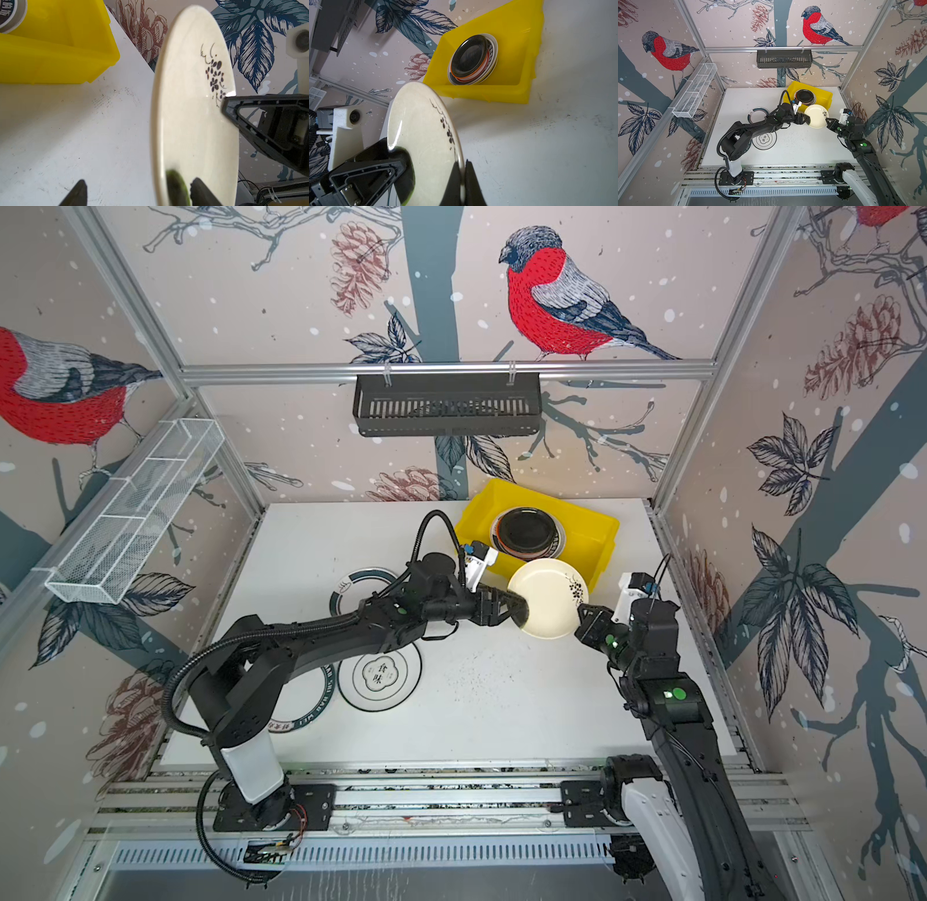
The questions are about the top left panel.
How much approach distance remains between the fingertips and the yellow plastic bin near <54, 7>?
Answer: Only counting the approach direction, the yellow plastic bin near <54, 7> is forward of the fingertip plane by 13.0 in.
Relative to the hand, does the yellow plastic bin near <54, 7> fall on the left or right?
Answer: To bring the tool in line with the yellow plastic bin near <54, 7>, nudge it left.
